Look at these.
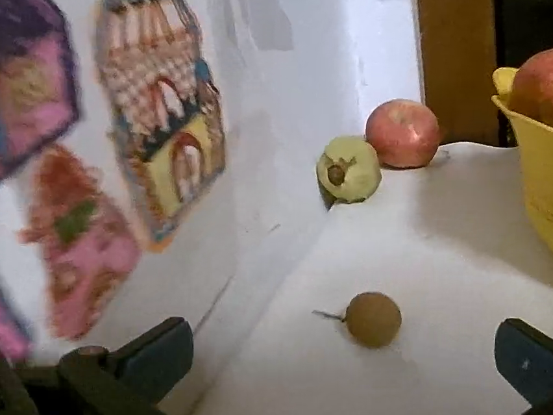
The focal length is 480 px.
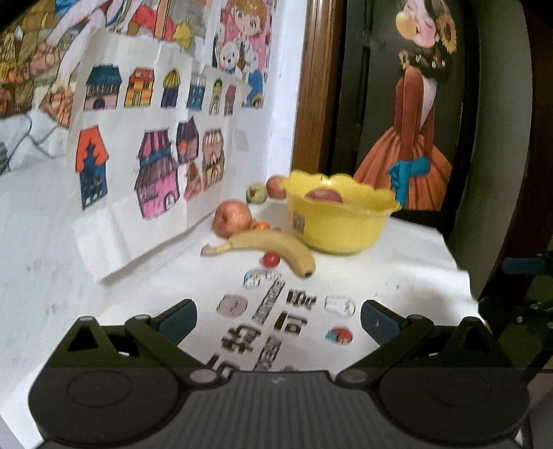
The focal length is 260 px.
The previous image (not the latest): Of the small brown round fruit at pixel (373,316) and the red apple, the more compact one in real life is the small brown round fruit.
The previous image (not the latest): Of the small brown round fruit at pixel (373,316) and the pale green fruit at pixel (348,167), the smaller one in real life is the small brown round fruit.
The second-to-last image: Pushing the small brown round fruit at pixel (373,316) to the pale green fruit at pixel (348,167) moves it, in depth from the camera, farther
